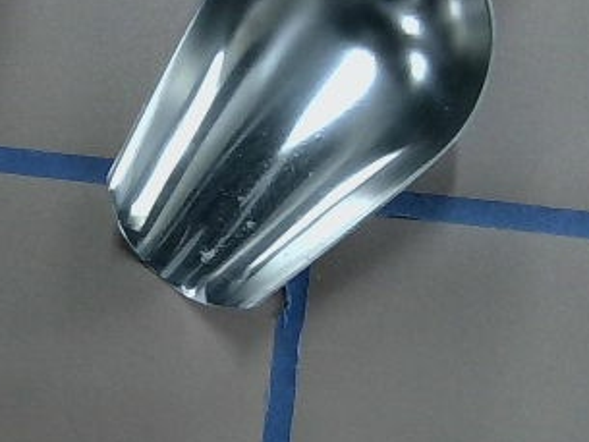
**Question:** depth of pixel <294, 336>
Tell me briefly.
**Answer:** Looks like 0.330 m.

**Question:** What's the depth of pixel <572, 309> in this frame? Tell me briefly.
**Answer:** It's roughly 0.337 m from the lens.

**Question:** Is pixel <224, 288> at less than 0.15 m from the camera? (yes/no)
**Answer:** No.

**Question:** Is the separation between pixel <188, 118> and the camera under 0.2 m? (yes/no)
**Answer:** No.

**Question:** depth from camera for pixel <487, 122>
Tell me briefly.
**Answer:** Maybe 0.344 m.

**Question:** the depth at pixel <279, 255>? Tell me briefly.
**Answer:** That's 0.311 m.

